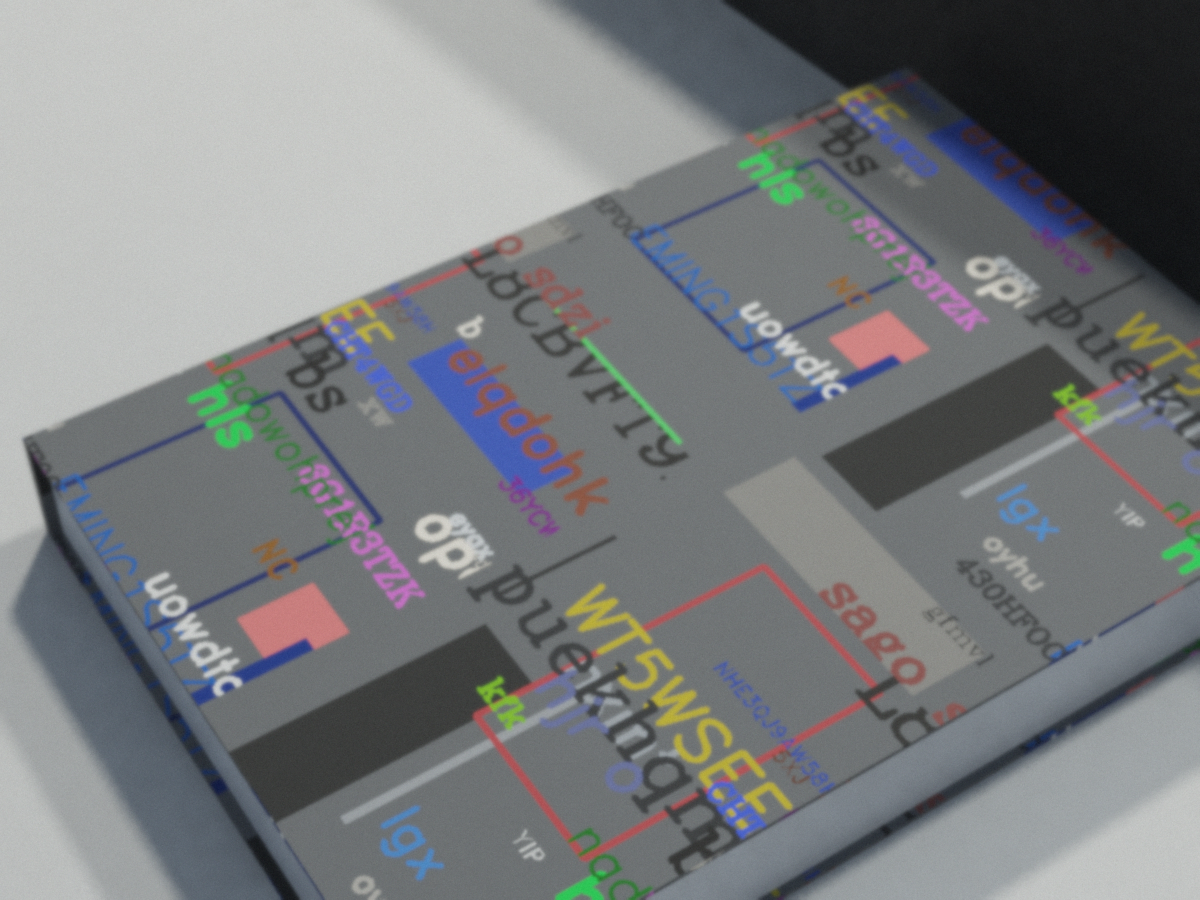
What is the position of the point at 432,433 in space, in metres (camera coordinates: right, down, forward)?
(-0.025, -0.002, 0.324)

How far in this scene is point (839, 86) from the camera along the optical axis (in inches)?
16.56

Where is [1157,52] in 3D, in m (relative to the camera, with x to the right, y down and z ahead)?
(0.091, -0.065, 0.351)

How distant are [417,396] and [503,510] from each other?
2.7 cm

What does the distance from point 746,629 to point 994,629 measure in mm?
35

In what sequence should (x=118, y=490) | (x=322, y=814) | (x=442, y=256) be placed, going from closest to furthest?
(x=322, y=814)
(x=118, y=490)
(x=442, y=256)

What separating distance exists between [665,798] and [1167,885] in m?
0.074

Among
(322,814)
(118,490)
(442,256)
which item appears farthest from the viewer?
(442,256)

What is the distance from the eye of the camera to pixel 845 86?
1.378 ft

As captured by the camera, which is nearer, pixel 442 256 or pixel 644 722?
pixel 644 722

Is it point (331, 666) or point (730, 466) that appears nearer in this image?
point (331, 666)

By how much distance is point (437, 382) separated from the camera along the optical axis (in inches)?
13.05

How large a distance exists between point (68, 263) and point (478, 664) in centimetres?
13.3

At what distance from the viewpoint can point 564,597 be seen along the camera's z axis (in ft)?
0.993

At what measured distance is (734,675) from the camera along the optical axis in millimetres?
294

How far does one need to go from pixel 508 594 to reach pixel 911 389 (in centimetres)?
7.4

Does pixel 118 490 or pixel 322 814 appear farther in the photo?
pixel 118 490

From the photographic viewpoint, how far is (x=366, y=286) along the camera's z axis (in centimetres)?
37.9

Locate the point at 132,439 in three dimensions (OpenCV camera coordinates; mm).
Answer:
(-70, -2, 322)

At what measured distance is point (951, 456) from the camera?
0.322m

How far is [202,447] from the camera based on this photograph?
32.1 centimetres

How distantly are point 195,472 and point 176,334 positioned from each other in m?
0.059

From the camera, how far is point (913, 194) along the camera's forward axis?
36.4cm
